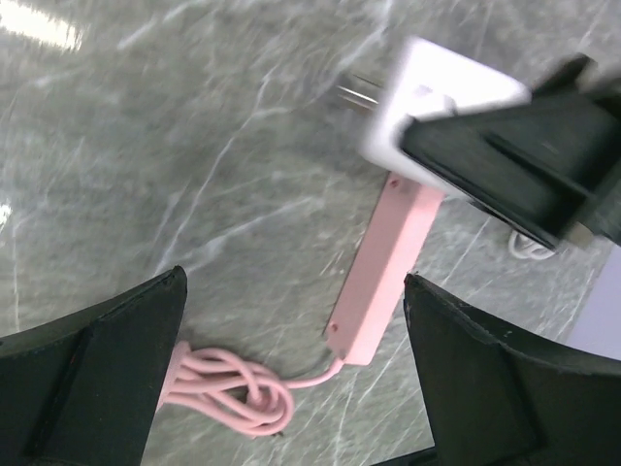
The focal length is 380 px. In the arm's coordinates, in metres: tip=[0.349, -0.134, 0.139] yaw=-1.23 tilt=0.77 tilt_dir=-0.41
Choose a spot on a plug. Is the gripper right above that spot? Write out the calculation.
Plug: at (437, 97)
Where the gripper would land: (197, 206)
Error right in the image ≈ 0.072 m
Error up in the image ≈ 0.068 m
Image right, in the arm's axes = (cos(yaw), sin(yaw)) = (cos(-1.23), sin(-1.23)) = (0.334, -0.942)
Image up, in the arm's axes = (-sin(yaw), cos(yaw)) = (0.942, 0.334)
Move = error right × image right + error up × image up = 0.072 × (0.334, -0.942) + 0.068 × (0.942, 0.334) = (0.088, -0.045) m
New position = tip + move = (0.349, -0.134) + (0.088, -0.045) = (0.437, -0.179) m
Distance to move = √(0.088² + (-0.045)²) = 0.099 m
Lined up (within 0.02 m)? 0.099 ≥ 0.02, so no
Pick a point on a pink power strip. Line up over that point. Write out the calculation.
Pink power strip: at (388, 256)
Where the gripper would land: (197, 206)
Error right in the image ≈ 0.137 m
Error up in the image ≈ -0.052 m
Image right, in the arm's axes = (cos(yaw), sin(yaw)) = (cos(-1.23), sin(-1.23)) = (0.334, -0.942)
Image up, in the arm's axes = (-sin(yaw), cos(yaw)) = (0.942, 0.334)
Move = error right × image right + error up × image up = 0.137 × (0.334, -0.942) + (-0.052) × (0.942, 0.334) = (-0.003, -0.146) m
New position = tip + move = (0.349, -0.134) + (-0.003, -0.146) = (0.346, -0.280) m
Distance to move = √((-0.003)² + (-0.146)²) = 0.146 m
Lined up before moving (within 0.02 m)? 0.146 ≥ 0.02, so no
